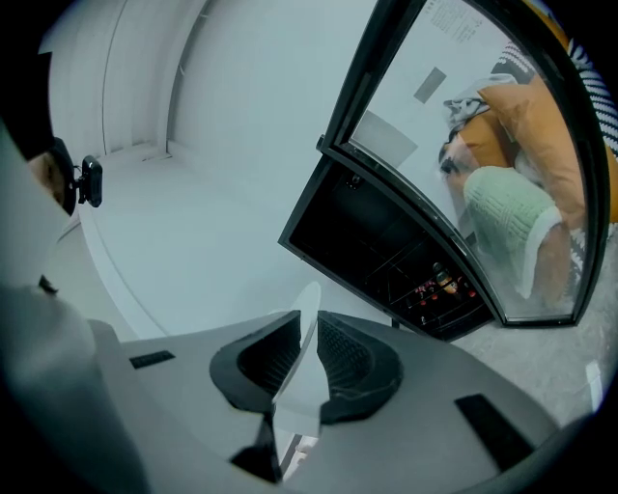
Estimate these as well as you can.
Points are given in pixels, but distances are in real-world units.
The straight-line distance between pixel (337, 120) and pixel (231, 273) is 78 cm.
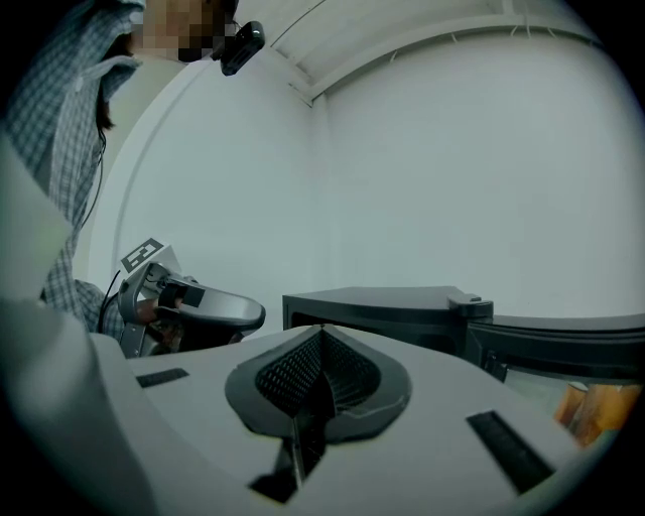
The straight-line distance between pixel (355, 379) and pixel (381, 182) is 81 cm.
